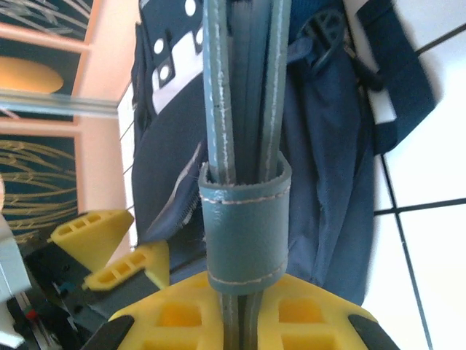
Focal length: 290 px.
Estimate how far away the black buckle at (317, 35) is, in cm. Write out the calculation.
Actual span ≈ 2.7 cm
Edges: (304, 25), (335, 50)
Apparent span = √((335 - 304)² + (50 - 25)²) = 40 px
Depth = focal length × actual span / apparent span = 290 × 2.7 / 40 = 19.6 cm
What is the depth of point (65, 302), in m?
0.178
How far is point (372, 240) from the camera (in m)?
0.218
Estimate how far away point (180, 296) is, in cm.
7.2
